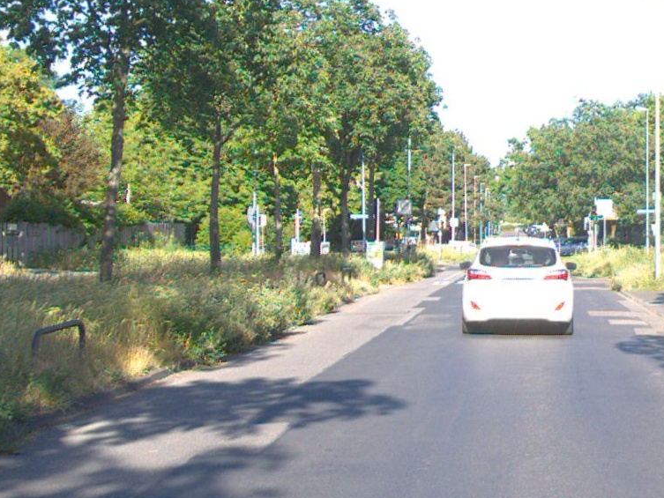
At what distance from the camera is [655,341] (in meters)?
20.9

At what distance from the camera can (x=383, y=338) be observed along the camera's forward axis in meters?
22.4

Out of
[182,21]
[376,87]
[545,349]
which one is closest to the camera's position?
[545,349]

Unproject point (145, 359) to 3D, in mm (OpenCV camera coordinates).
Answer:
(-2070, 1177, 16442)

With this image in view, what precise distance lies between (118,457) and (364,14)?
41.8 m

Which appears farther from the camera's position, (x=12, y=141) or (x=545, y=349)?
(x=12, y=141)

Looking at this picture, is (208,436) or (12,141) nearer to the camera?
(208,436)

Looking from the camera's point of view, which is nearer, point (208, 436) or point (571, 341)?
point (208, 436)

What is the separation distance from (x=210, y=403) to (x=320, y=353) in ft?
19.6

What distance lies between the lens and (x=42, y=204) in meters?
51.2

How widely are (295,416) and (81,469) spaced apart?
9.21 feet

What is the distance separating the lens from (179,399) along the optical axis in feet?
47.7

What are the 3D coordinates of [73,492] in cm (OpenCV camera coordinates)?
(-161, 146, 932)

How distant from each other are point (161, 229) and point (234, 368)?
4857 cm

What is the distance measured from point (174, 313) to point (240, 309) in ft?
11.1

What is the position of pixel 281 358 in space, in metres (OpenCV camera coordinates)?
(-0.65, 1.38, 19.22)

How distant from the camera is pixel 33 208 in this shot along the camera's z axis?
49.6 m

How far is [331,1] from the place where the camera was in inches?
1955

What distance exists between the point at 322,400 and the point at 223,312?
4.95 m

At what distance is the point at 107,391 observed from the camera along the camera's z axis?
14.7 meters

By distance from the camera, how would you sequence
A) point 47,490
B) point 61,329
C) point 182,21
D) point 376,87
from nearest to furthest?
point 47,490, point 61,329, point 182,21, point 376,87

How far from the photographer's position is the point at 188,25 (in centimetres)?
2324

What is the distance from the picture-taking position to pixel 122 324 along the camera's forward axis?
17814 millimetres
